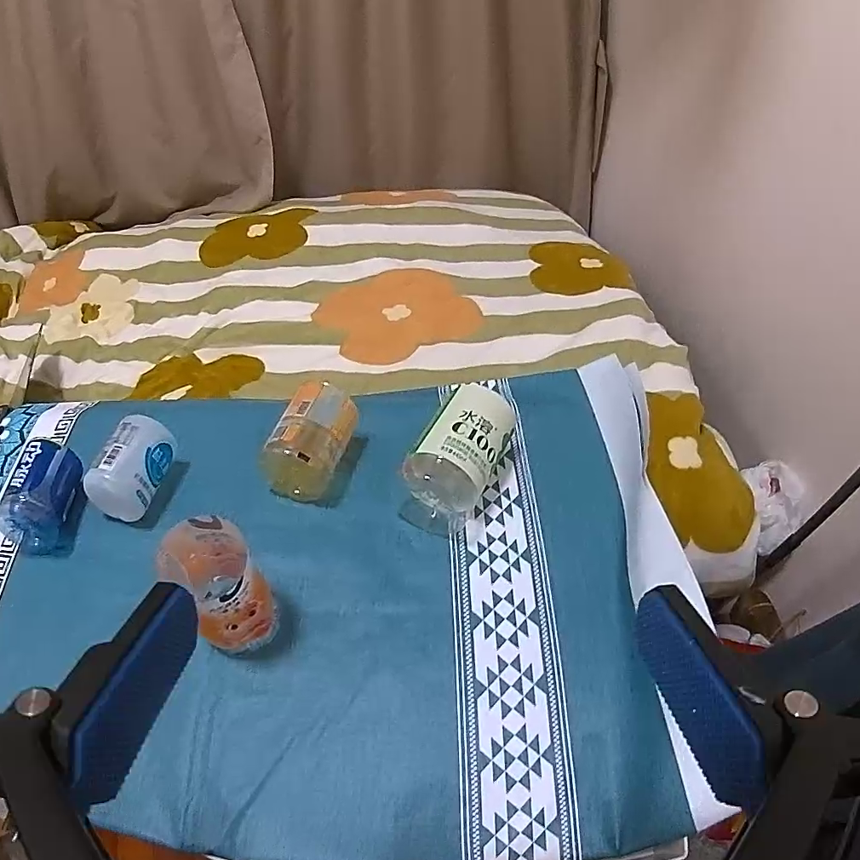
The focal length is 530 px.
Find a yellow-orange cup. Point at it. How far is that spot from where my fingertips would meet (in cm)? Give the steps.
Where the fingertips would meet: pixel (414, 586), depth ≈ 12.9 cm
Yellow-orange cup: pixel (310, 441), depth ≈ 38.6 cm
Ahead = object depth - fingertip depth = 38.6 - 12.9 = 25.7 cm
Right of the fingertips ≈ -7.5 cm
Down from the fingertips ≈ -3.7 cm
Distance = √(ahead² + right² + down²) = √(25.7² + (-7.5)² + (-3.7)²) = 27.0 cm
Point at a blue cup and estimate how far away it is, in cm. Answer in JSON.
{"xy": [39, 492], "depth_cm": 35.5}
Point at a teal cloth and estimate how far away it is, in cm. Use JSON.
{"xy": [376, 679], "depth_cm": 31.6}
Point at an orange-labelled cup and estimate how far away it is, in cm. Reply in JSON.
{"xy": [220, 584], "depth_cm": 28.5}
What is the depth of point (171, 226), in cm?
114.9
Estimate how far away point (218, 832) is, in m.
0.238
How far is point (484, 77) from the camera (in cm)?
115.3
